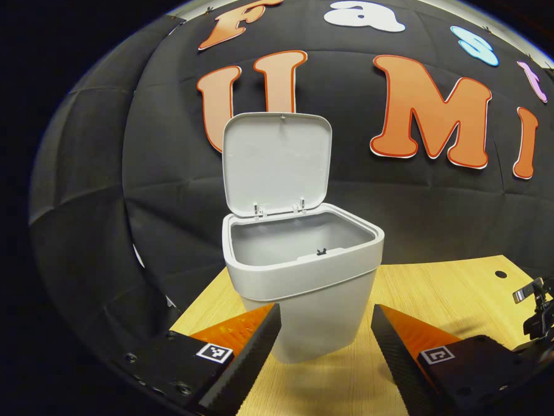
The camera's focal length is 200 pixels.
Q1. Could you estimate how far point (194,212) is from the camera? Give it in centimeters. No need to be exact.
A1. About 59 centimetres.

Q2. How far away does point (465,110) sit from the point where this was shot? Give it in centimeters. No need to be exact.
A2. About 27 centimetres.

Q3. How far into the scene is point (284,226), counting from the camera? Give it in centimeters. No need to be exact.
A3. About 39 centimetres.

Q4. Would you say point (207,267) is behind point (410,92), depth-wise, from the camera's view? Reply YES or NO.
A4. YES.

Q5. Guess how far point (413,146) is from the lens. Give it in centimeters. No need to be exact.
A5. About 37 centimetres.

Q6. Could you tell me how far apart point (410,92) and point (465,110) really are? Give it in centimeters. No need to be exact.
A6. About 17 centimetres.

